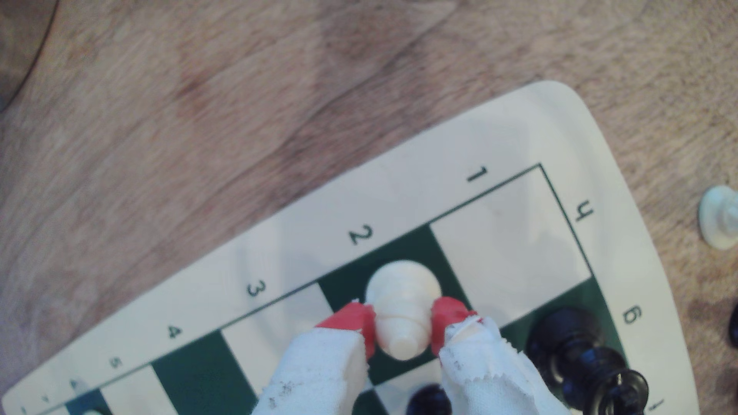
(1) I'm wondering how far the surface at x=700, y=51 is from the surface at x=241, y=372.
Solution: 20.1 centimeters.
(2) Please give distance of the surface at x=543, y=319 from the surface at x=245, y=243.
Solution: 9.4 centimeters.
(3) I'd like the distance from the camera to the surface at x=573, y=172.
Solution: 13.3 centimeters.
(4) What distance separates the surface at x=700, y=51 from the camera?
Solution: 12.8 centimeters.
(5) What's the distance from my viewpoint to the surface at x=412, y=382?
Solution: 13.6 centimeters.
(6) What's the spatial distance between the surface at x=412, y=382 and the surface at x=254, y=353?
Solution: 5.1 centimeters.
